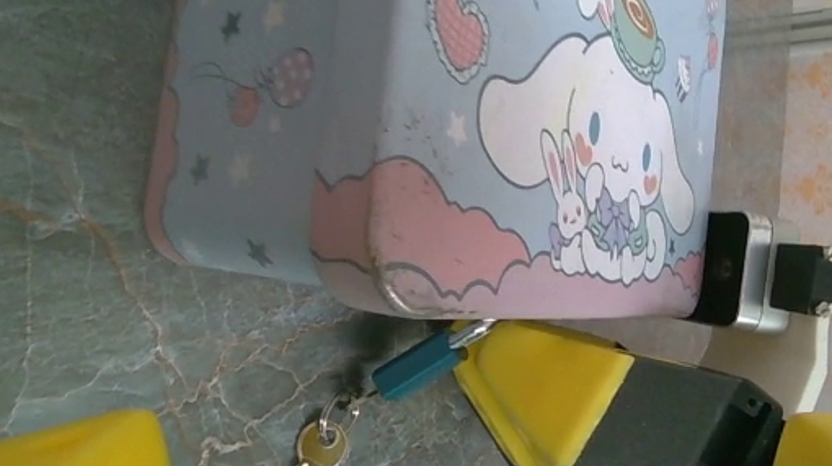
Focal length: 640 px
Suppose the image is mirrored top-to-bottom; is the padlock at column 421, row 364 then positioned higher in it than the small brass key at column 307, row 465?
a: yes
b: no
b
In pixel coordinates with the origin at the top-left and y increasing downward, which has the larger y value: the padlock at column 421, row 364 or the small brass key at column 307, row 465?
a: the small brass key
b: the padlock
a
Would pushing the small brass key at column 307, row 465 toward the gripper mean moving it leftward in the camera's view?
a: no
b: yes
a
